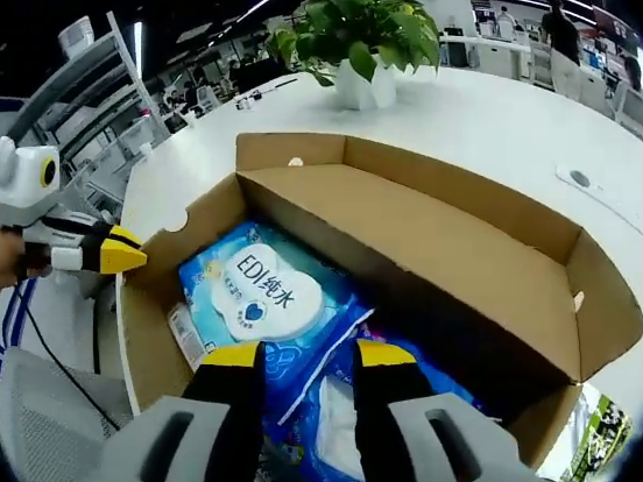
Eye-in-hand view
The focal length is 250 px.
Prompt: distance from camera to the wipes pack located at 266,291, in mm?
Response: 179 mm

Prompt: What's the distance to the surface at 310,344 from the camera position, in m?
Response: 0.143 m

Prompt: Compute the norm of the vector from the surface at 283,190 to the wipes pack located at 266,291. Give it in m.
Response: 0.077 m

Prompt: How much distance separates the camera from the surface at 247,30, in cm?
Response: 434.4 cm

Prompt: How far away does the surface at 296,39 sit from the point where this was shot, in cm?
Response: 37.5 cm

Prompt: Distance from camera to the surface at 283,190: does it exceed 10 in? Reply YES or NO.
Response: NO

